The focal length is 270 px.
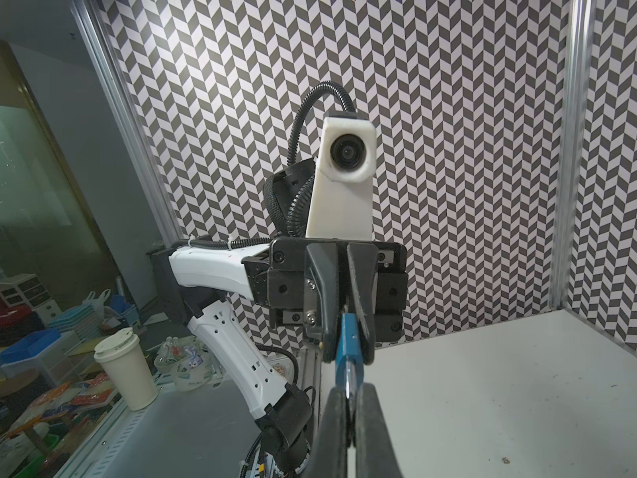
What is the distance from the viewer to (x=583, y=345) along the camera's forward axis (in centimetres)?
54.9

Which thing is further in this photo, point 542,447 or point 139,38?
point 139,38

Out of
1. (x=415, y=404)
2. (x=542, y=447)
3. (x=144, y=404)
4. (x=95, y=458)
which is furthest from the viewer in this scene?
(x=144, y=404)

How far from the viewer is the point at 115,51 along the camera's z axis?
1.983 feet

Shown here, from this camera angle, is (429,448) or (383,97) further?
(383,97)

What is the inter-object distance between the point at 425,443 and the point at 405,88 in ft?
2.246

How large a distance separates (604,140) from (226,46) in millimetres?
836

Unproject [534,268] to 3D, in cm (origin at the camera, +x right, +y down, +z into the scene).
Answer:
(62.3, 7.8, 70.4)

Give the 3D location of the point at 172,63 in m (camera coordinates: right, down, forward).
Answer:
(-0.296, -0.339, 0.604)

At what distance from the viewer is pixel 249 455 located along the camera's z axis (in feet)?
1.684

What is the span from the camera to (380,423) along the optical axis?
0.069 m

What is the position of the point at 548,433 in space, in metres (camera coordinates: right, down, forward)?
(0.403, 0.320, 0.411)

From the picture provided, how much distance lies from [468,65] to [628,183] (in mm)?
408

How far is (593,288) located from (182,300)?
3.054ft

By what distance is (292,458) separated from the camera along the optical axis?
45.2cm

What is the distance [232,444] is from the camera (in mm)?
560

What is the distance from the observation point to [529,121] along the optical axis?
0.602 metres

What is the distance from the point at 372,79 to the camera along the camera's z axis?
59.3 centimetres

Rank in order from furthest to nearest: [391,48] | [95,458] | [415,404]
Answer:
1. [95,458]
2. [391,48]
3. [415,404]

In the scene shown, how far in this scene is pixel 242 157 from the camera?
2.124 ft

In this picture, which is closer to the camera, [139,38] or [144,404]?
[139,38]

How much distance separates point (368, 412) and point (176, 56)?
72.6 cm

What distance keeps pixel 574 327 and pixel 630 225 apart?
25.9cm
